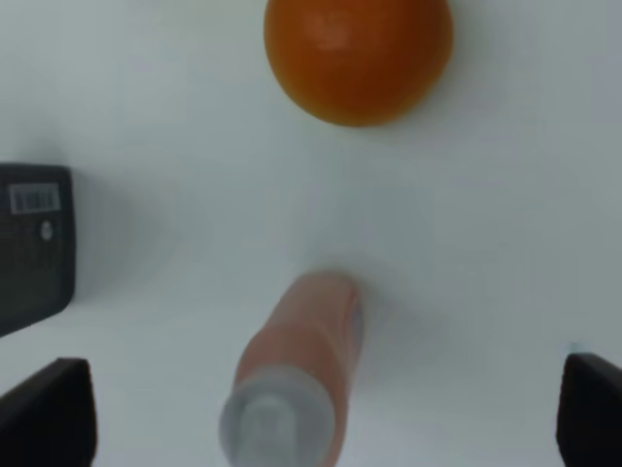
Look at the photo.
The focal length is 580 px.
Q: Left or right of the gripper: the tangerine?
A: right
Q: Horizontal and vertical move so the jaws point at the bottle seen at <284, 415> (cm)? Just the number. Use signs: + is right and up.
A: [-1.1, -1.9]
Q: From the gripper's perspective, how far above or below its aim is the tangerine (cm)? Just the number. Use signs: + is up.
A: 5.3
